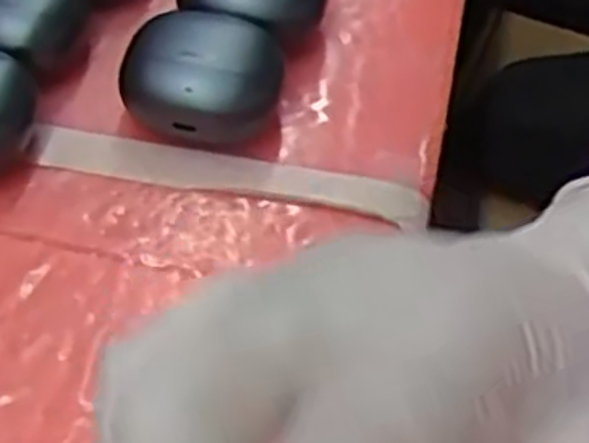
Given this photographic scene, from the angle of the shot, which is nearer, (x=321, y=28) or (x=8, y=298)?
(x=8, y=298)

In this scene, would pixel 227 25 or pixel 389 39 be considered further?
pixel 389 39

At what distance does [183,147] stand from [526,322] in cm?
21.7

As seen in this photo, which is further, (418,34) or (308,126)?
(418,34)

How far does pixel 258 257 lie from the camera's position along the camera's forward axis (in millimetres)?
327

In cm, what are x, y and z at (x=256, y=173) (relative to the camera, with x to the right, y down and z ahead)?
(-1.4, -1.7, 35.0)

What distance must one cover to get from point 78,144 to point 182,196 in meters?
0.045

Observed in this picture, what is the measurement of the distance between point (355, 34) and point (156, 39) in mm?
92

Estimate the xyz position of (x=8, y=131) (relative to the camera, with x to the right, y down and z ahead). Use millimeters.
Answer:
(-96, -30, 329)

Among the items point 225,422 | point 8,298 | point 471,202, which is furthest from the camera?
point 471,202

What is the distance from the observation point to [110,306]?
30.9 centimetres

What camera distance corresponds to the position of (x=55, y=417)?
0.927ft

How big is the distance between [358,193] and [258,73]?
0.054m

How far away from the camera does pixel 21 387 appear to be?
0.288 m

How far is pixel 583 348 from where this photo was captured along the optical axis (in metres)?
0.162

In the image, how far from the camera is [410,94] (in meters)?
0.384

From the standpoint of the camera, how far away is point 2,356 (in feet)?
0.971

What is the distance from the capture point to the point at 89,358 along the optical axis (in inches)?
11.66

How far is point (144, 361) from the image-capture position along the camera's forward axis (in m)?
0.162

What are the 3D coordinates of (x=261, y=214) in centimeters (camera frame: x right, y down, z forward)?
(-1.1, -0.2, 33.7)

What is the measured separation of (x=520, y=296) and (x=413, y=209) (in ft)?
0.616

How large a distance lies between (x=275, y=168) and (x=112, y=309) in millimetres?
82

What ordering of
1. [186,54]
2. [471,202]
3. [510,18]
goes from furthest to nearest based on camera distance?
[510,18] → [471,202] → [186,54]
